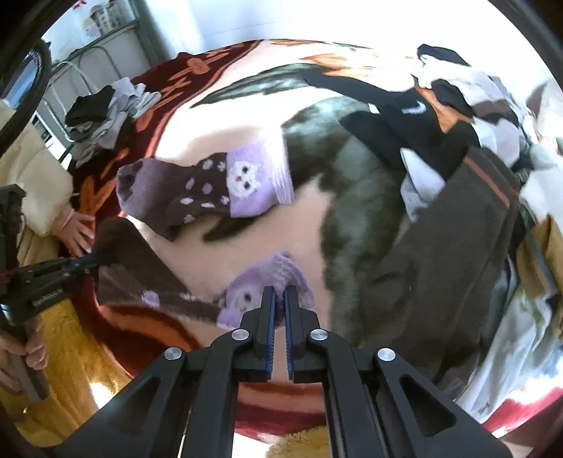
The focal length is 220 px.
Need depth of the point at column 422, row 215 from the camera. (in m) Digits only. 0.155
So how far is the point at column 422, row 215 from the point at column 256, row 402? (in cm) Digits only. 21.9
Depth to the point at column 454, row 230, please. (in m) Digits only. 0.142
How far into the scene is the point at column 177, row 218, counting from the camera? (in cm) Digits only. 19.7
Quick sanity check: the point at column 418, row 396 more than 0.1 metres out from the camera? no
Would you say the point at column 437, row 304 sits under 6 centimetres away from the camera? no
